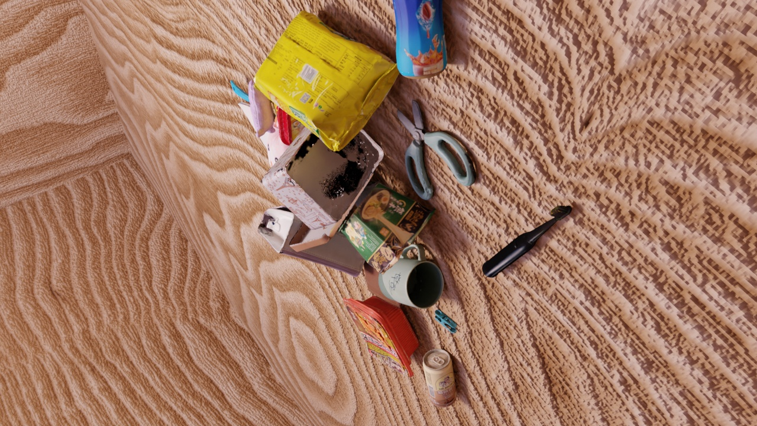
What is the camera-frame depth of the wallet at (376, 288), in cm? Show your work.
Opposite edges: (365, 262), (394, 305)
Actual span across the line of sight ~ 10.9 cm
Span in the image = sqrt((394 - 365)**2 + (305 - 262)**2) = 52 px
Focal length ~ 540 px
Distance = focal length * actual span / span in the image = 540 * 10.9 / 52 = 113.2 cm
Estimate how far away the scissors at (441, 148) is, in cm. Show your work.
Opposite edges: (398, 109), (428, 199)
Actual span across the line of sight ~ 14.1 cm
Span in the image = sqrt((428 - 398)**2 + (199 - 109)**2) = 95 px
Distance = focal length * actual span / span in the image = 540 * 14.1 / 95 = 80.1 cm
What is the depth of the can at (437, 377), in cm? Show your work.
Opposite edges: (435, 348), (444, 407)
Actual span across the line of sight ~ 12.0 cm
Span in the image = sqrt((444 - 435)**2 + (407 - 348)**2) = 60 px
Distance = focal length * actual span / span in the image = 540 * 12.0 / 60 = 108.0 cm
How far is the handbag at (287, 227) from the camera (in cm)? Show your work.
Opposite edges: (261, 221), (362, 267)
Actual span across the line of sight ~ 23.2 cm
Span in the image = sqrt((362 - 261)**2 + (267 - 221)**2) = 111 px
Distance = focal length * actual span / span in the image = 540 * 23.2 / 111 = 112.9 cm
